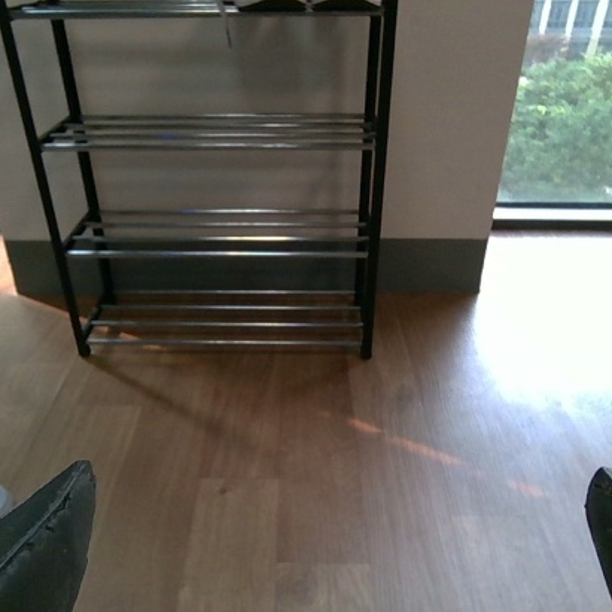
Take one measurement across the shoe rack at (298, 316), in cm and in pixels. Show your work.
Physical size ≈ 53.2 cm
Edges: (34, 171), (384, 171)
Size in the image = 384 − 34 = 350 px
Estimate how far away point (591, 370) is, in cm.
99.2
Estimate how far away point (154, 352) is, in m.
1.042
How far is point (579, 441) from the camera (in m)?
0.837
